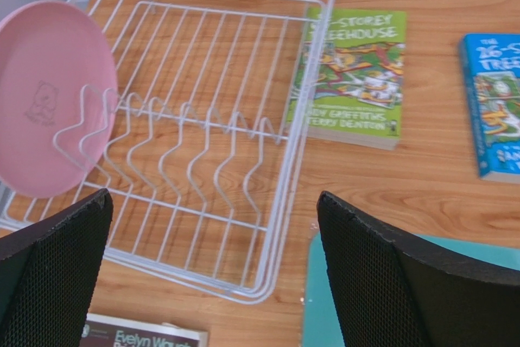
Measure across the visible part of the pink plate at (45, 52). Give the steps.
True size ≈ 19.1 cm
Edges: (42, 0), (42, 197)
Apparent size = 197 - 0 = 197 px
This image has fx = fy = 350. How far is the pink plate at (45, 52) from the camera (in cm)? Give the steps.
Distance = focal length · true size / apparent size = 350 · 19.1 / 197 = 33.9 cm
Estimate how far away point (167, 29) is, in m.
0.544
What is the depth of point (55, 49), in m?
0.360
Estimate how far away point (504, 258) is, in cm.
35.1
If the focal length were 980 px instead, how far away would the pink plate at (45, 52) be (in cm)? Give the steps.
Distance = focal length · true size / apparent size = 980 · 19.1 / 197 = 95.0 cm
